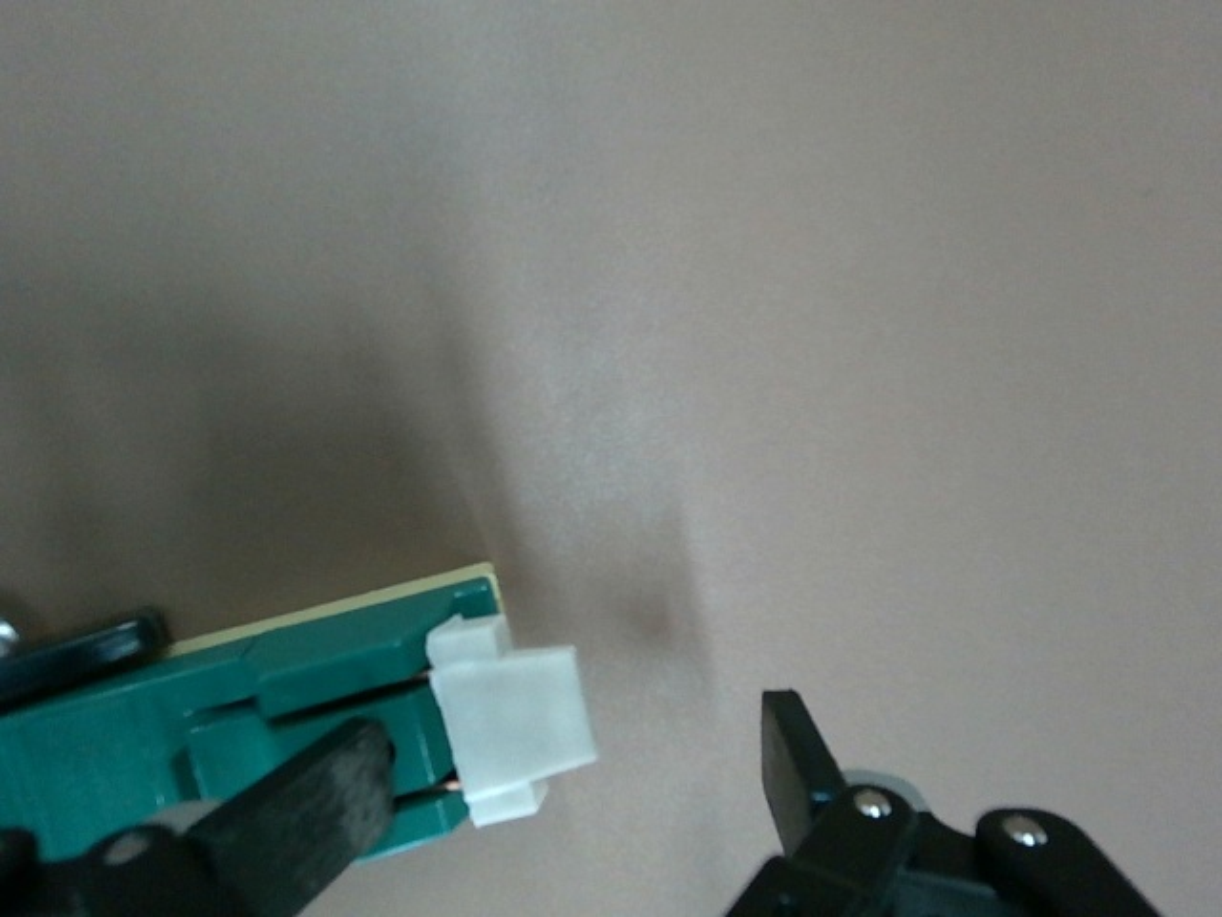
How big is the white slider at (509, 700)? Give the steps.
Actual span ≈ 3.9 cm
Opposite edges: (491, 617), (534, 813)
Span in pixels = √((534 − 491)² + (813 − 617)²) = 201 px
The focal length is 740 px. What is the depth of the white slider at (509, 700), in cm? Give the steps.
Depth = focal length × actual span ÷ span in pixels = 740 × 3.9 ÷ 201 = 14.4 cm
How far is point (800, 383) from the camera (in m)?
0.21
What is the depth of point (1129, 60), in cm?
22.4
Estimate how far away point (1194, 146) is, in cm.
23.0
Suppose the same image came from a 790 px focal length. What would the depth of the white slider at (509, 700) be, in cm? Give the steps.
Depth = focal length × actual span ÷ span in pixels = 790 × 3.9 ÷ 201 = 15.3 cm
